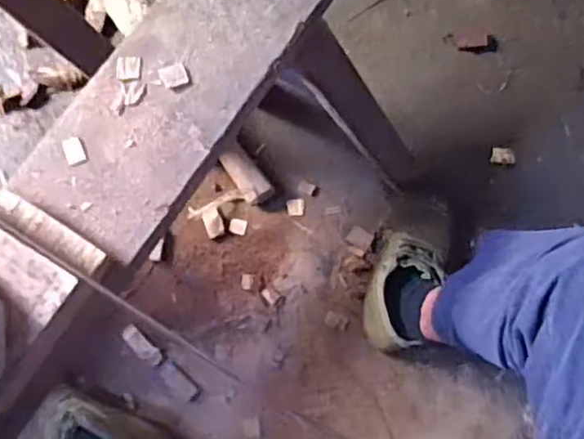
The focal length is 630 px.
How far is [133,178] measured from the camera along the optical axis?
1.703ft

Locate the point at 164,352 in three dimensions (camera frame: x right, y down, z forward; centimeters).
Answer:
(-18.4, 19.2, 93.1)

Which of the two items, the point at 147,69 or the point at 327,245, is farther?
the point at 327,245

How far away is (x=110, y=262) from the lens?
0.49 m

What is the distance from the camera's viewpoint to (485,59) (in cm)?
106.1

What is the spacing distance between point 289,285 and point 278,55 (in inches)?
18.73

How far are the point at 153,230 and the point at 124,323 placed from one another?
1.595 ft

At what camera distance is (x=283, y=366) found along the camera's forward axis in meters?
0.92

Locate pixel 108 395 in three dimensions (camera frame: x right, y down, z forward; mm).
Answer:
(-264, 251, 926)

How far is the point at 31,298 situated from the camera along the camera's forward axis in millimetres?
462

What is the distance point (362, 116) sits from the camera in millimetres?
774

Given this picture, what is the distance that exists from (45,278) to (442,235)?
66.9cm

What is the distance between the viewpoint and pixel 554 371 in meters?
0.49

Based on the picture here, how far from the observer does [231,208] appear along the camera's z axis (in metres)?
1.00

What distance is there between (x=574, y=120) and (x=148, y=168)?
770 millimetres

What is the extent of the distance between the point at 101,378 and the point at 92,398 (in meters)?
0.05

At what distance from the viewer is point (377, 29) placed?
1.10 metres

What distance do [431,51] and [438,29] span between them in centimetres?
4.0

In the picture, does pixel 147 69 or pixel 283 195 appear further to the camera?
pixel 283 195

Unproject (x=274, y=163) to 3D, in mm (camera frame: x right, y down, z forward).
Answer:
(-28, -90, 1017)
